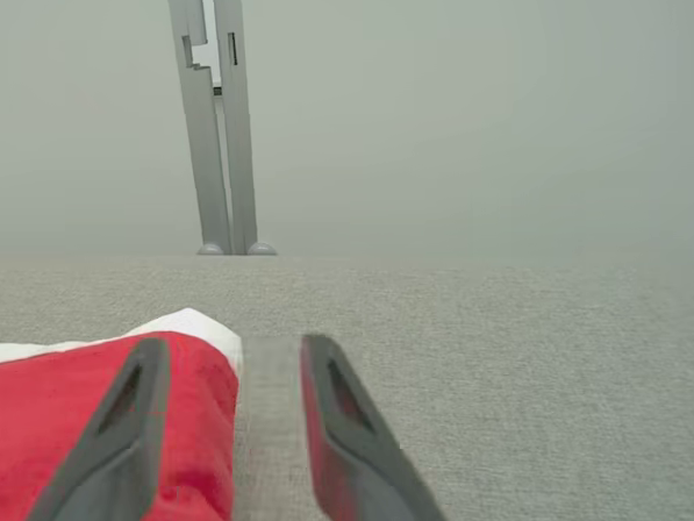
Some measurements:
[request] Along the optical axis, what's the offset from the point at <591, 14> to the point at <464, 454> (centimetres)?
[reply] -38.6 centimeters.
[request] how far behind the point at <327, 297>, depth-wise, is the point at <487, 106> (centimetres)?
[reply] 30.1 centimeters.
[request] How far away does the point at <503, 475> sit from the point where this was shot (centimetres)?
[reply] 25.6 centimeters.
